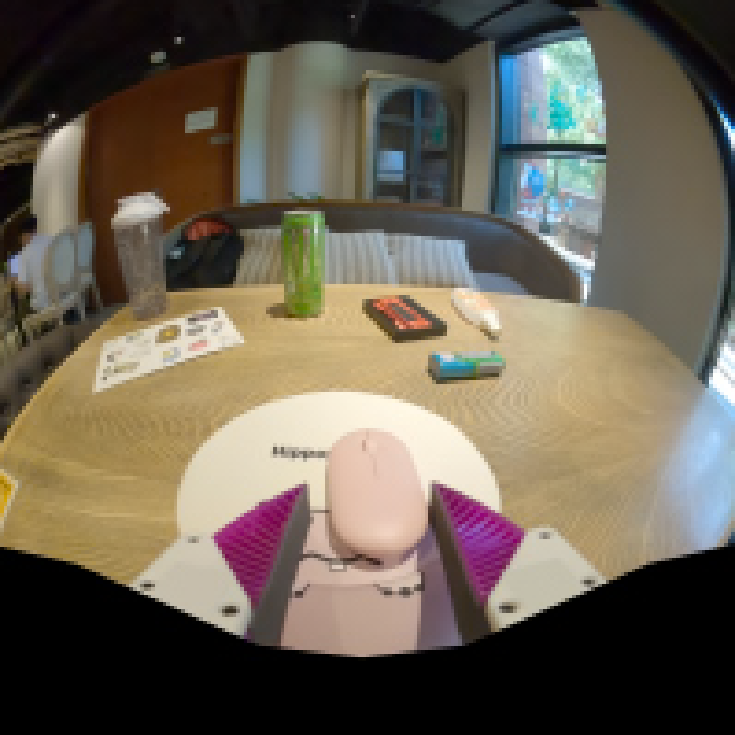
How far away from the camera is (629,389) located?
334mm

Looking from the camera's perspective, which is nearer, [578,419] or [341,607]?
[341,607]

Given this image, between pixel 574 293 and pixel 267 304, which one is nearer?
pixel 267 304

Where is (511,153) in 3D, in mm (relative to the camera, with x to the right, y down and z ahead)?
(1023, -1504, 1726)

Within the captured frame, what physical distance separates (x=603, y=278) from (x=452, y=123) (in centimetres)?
195.8

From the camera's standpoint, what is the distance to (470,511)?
0.403 feet

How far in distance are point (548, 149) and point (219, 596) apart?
2202mm

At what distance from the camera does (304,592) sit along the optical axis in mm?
134

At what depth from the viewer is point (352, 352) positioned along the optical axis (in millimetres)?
381

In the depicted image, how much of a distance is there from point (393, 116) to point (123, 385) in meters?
2.67

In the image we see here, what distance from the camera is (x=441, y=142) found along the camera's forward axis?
2.17 meters

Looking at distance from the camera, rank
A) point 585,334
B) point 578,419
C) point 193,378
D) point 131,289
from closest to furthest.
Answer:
1. point 578,419
2. point 193,378
3. point 131,289
4. point 585,334

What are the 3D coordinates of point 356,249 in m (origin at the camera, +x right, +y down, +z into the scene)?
(-0.043, -0.473, 1.236)

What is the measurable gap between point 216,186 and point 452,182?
2.15m

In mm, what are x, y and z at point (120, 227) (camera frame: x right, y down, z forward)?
(-381, -216, 348)

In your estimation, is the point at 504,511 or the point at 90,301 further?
the point at 90,301

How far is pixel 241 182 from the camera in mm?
2379

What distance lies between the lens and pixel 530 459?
0.24 meters

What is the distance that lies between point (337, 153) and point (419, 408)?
9.335 ft

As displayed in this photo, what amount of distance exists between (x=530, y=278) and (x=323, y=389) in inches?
49.22

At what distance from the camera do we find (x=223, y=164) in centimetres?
235.1

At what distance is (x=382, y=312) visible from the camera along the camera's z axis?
45.1cm

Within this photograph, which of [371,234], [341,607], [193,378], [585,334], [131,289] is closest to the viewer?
[341,607]
